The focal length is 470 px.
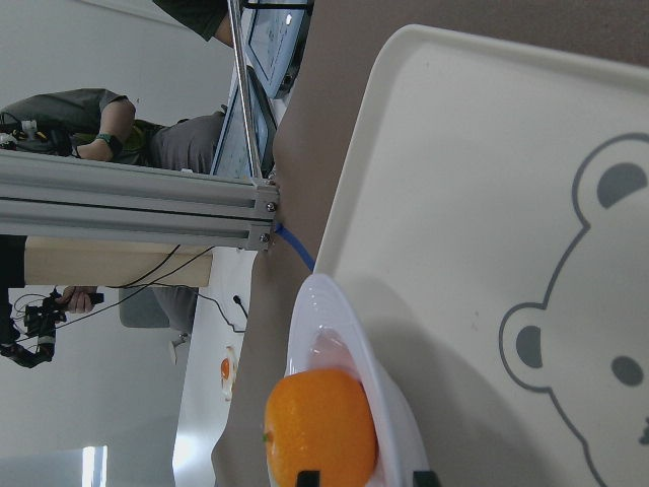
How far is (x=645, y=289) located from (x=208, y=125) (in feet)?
3.74

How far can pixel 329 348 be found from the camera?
0.871 feet

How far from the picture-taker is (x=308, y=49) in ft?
1.33

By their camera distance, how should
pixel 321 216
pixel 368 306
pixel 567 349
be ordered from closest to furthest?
pixel 567 349 < pixel 368 306 < pixel 321 216

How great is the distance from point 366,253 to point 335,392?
10.7cm

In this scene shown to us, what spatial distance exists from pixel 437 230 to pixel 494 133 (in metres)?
0.06

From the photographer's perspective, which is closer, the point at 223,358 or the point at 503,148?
the point at 503,148

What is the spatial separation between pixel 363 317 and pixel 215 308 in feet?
2.70

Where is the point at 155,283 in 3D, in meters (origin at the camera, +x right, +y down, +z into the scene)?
(-0.400, 0.098, 1.106)

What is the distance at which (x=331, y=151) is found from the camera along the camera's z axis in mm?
356

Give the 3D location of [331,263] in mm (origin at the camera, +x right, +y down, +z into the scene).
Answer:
(5, 15, 334)

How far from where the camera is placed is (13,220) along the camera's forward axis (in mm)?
362

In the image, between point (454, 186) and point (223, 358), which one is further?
point (223, 358)

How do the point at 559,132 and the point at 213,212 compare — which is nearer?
the point at 559,132

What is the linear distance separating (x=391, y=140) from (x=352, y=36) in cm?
10.7

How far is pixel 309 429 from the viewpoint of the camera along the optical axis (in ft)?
0.66

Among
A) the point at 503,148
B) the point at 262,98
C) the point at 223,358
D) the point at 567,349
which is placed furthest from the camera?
the point at 223,358

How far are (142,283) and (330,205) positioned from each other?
86.9 cm

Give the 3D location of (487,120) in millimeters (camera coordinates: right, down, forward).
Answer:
(74, -55, 212)

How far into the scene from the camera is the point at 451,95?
0.23 metres

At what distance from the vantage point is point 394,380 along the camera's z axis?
0.26 metres

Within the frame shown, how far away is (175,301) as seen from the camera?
1.32m

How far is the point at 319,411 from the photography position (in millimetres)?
206
